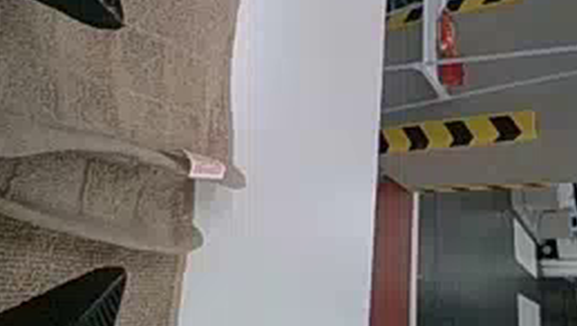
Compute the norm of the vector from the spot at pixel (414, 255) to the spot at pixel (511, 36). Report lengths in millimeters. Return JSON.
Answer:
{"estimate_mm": 1484}
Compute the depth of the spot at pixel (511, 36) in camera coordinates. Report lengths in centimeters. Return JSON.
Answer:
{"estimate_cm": 199.9}
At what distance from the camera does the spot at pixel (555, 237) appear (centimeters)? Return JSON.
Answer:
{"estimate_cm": 747.2}
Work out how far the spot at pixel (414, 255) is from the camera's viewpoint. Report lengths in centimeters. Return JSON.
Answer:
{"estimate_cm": 296.9}
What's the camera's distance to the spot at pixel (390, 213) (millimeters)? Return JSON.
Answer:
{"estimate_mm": 2712}
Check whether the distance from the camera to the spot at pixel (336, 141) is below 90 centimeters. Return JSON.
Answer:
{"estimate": true}
